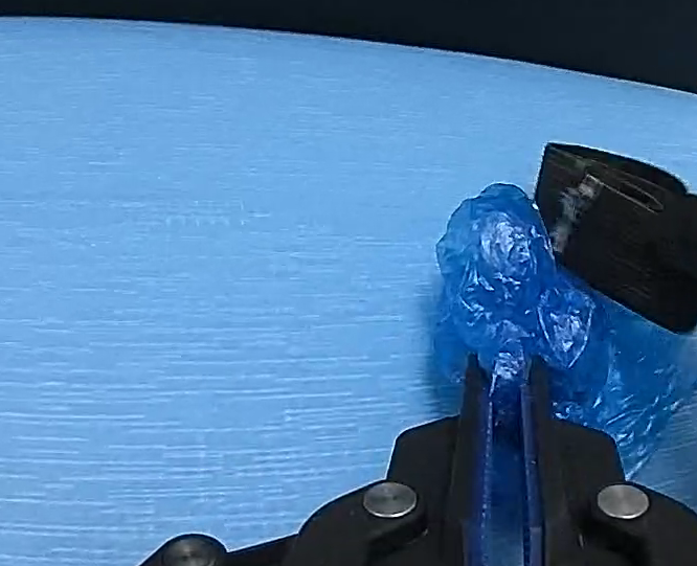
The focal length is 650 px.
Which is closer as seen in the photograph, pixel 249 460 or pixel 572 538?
pixel 572 538

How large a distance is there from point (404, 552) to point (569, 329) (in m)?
0.06

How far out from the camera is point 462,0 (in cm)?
21.1

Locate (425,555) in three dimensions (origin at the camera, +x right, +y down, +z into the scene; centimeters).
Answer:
(0.8, 3.2, 7.1)

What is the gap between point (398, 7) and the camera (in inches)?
8.39

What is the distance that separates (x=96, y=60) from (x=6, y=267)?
0.08m

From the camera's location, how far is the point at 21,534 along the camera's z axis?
0.11 meters

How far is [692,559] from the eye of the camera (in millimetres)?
59

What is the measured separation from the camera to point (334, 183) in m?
0.18

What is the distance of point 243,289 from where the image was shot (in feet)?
0.51

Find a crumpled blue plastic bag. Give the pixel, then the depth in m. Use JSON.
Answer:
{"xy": [509, 275], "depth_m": 0.121}

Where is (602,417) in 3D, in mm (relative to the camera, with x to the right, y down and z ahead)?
(52, 29, 125)

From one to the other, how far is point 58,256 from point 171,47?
3.49 inches

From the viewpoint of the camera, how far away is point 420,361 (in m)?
0.15

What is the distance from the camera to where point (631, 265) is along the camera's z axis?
0.425 feet

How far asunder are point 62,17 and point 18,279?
0.370ft

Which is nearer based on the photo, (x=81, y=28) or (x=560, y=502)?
(x=560, y=502)
